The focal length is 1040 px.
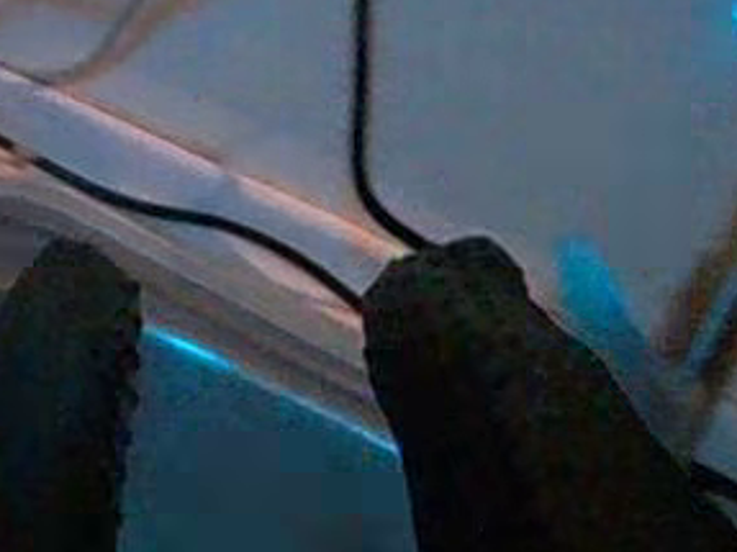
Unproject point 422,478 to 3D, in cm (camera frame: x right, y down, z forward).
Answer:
(0.4, 1.7, 9.2)

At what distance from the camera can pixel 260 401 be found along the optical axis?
36.6cm

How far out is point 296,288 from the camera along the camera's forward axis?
453mm

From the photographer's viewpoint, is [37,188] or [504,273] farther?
[37,188]

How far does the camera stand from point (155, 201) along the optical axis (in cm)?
47.5

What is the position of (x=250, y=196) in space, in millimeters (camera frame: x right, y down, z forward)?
(-54, -36, 468)

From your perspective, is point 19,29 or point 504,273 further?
point 19,29

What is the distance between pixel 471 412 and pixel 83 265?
0.039 m

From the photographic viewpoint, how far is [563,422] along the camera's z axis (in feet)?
0.253

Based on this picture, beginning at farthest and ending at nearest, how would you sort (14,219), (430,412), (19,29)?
(19,29) → (14,219) → (430,412)

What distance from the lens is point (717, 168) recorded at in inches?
15.52

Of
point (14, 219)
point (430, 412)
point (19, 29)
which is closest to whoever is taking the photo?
point (430, 412)

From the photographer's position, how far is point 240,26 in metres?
0.458

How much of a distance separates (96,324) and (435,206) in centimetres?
35.0

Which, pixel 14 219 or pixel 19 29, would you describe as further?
pixel 19 29

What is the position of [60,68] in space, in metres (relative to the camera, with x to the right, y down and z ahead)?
(-0.154, -0.104, 0.497)

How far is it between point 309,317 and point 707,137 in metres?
0.164

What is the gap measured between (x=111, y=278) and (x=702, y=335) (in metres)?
0.307

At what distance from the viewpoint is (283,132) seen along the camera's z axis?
46.4 cm

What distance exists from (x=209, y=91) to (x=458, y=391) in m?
0.407

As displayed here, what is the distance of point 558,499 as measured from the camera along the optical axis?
72 millimetres

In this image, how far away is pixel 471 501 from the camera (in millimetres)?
81

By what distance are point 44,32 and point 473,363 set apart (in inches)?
18.18
